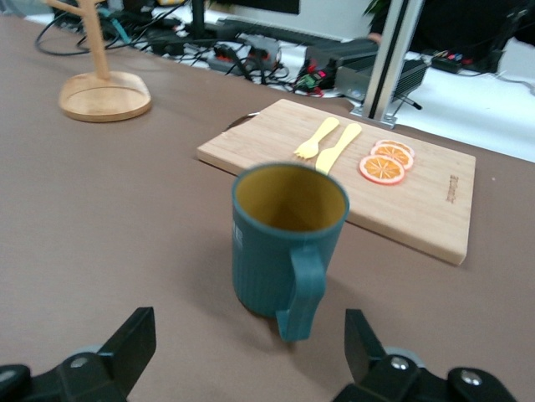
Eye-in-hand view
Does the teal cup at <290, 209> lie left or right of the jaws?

Easy: right.

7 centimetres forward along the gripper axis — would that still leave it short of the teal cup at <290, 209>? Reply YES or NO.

YES

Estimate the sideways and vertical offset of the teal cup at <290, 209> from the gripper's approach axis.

Move the gripper 2.7 centimetres right and 4.9 centimetres up.

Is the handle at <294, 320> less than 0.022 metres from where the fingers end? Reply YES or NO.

NO

